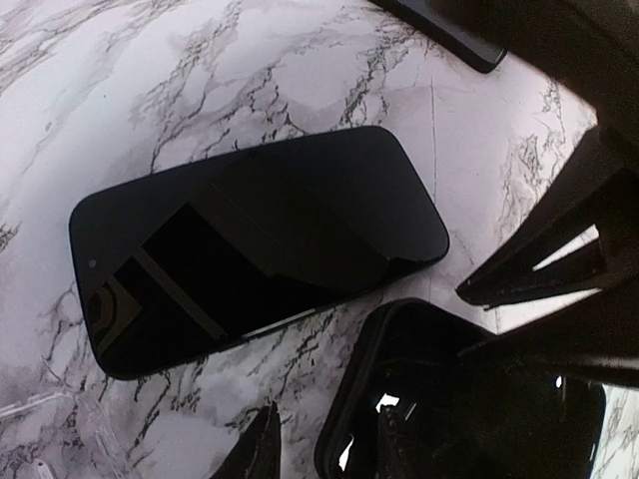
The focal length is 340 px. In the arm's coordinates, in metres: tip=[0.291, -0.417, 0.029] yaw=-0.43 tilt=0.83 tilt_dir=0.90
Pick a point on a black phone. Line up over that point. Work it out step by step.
Black phone: at (203, 254)
Spot straight below the gripper: (318, 415)
Offset right in the image ≈ -0.042 m
Offset up in the image ≈ 0.055 m
Image right, in the arm's axes = (cos(yaw), sin(yaw)) = (cos(-0.43), sin(-0.43)) = (0.909, -0.417)
Image up, in the arm's axes = (-sin(yaw), cos(yaw)) = (0.417, 0.909)
Move = offset right * image right + offset up * image up = -0.042 * (0.909, -0.417) + 0.055 * (0.417, 0.909) = (-0.015, 0.068) m
Goal = tip + move = (0.291, -0.417) + (-0.015, 0.068) = (0.276, -0.349) m
Distance to move = sqrt((-0.015)^2 + 0.068^2) = 0.070 m
Lined up before the move (within 0.02 m)? 0.070 >= 0.02, so no
